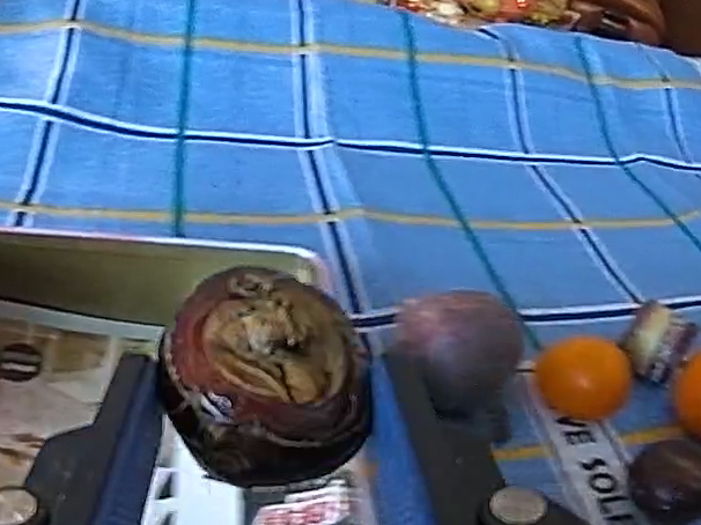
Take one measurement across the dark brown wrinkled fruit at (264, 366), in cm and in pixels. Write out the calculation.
Physical size ≈ 3.7 cm
Opposite edges: (264, 267), (264, 486)
Apparent size = 486 − 267 = 219 px
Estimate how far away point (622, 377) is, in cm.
24.8
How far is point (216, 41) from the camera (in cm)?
46.5
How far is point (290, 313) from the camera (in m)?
0.12
